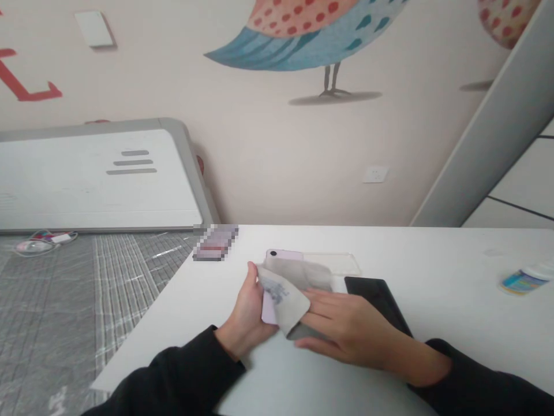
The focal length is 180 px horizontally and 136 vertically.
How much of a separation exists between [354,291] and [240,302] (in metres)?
0.216

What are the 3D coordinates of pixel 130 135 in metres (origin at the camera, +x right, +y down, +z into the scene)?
(-0.502, -0.330, 0.588)

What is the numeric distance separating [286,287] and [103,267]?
77.6cm

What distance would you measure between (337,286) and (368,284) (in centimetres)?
5.9

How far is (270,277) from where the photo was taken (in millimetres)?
280

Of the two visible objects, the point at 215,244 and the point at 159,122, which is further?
the point at 159,122

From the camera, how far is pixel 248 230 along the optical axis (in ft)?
1.734

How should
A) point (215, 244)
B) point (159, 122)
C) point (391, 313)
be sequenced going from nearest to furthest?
1. point (391, 313)
2. point (215, 244)
3. point (159, 122)

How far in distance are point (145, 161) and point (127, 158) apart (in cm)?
6.7

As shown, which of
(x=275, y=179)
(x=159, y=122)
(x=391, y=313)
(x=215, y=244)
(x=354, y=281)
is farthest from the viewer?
(x=275, y=179)

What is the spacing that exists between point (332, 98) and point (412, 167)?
0.599 metres

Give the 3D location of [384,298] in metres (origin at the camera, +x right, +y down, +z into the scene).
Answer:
(0.185, 0.209, 0.332)

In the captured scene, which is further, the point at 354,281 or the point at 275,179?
the point at 275,179

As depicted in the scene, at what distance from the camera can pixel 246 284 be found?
26.9cm

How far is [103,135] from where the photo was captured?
594mm

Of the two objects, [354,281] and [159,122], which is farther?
[159,122]

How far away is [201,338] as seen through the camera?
9.01 inches

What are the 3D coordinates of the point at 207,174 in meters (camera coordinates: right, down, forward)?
(-0.338, -0.213, 0.855)

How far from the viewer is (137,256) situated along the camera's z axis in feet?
2.227

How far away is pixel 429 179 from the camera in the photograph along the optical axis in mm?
989

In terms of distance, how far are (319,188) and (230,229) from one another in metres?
0.598

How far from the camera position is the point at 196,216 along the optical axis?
76.8cm

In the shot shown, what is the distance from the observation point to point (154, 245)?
73.8cm
